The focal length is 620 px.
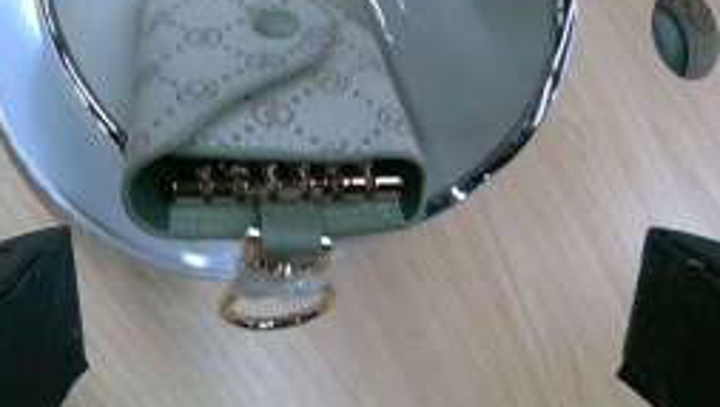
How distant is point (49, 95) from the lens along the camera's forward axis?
0.596 feet

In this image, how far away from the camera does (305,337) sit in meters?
0.226

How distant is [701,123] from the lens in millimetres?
334

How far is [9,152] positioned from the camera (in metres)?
0.188

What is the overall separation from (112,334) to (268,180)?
0.103 m

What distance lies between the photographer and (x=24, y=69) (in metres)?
0.179

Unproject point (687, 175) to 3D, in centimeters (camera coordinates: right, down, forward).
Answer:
(16.2, -1.4, 32.5)

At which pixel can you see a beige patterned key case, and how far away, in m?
(268,86), 0.134 m

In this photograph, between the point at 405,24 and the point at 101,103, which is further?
the point at 405,24

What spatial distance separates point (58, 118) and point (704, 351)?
0.573 ft

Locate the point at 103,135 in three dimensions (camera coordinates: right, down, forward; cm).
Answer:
(-5.8, -1.5, 13.5)

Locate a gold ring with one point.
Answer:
(274, 300)

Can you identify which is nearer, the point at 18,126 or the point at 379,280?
the point at 18,126

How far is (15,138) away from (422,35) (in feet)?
0.401

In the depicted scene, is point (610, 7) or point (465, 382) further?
point (610, 7)

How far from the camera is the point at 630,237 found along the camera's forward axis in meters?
0.303

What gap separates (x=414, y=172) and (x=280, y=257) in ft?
0.110

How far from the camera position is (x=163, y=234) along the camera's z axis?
0.411ft

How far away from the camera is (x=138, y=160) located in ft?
0.364
